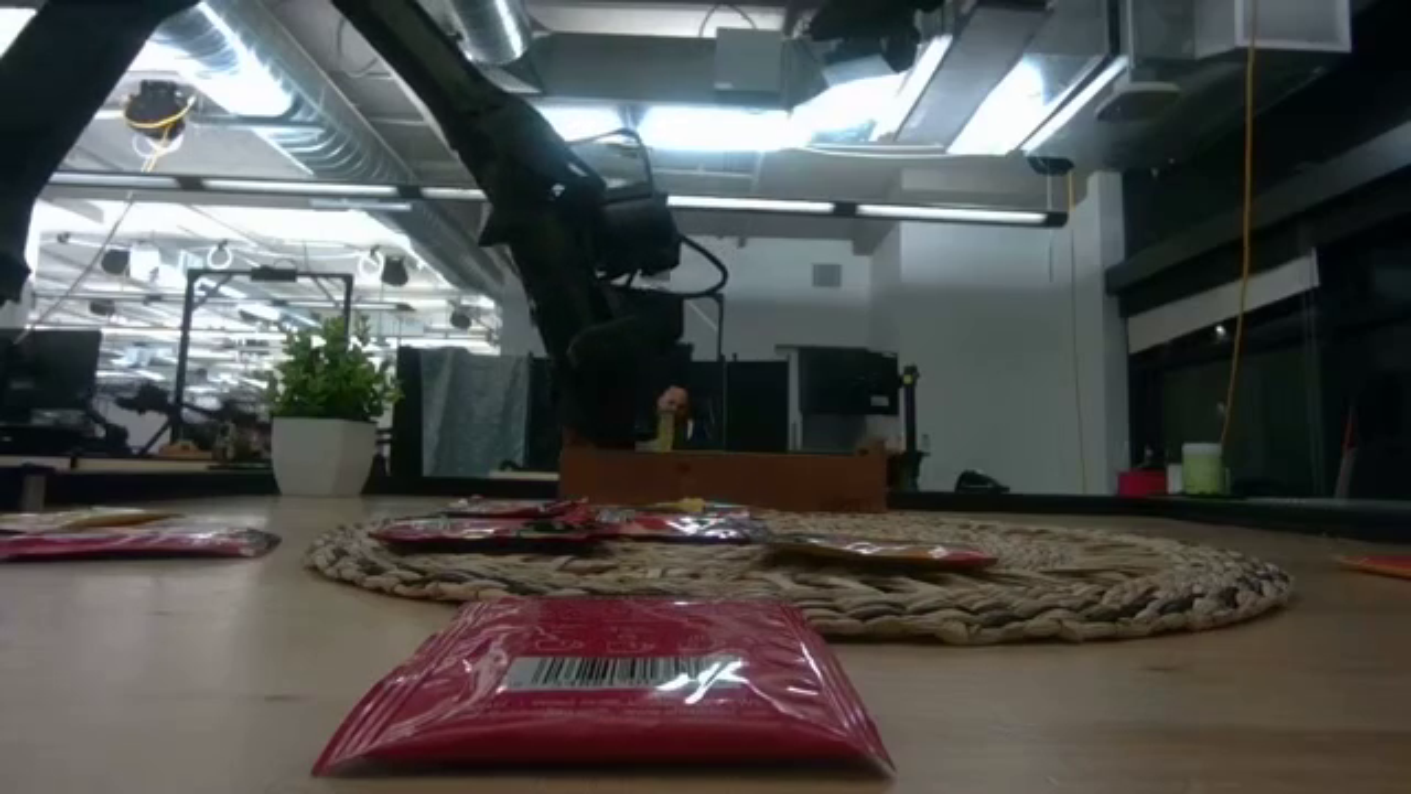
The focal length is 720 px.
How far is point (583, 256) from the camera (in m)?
0.553
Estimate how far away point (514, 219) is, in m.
0.542
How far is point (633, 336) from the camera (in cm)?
47.7
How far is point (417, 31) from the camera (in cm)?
50.6
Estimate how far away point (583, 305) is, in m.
0.538
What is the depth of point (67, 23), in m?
0.409
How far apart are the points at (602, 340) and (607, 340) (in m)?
0.003
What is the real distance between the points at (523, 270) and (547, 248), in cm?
2.6
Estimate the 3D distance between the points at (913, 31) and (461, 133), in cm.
36.6
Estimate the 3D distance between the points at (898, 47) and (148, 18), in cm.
54.1
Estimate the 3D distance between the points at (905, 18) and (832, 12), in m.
0.059
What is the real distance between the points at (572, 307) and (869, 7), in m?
0.303
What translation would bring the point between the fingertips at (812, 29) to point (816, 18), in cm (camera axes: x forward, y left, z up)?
-0.6, -0.2, 0.5
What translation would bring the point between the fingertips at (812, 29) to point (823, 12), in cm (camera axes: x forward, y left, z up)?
-0.7, -0.7, 0.9
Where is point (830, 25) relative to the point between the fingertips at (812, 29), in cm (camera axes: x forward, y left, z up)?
-0.8, -1.2, -0.1
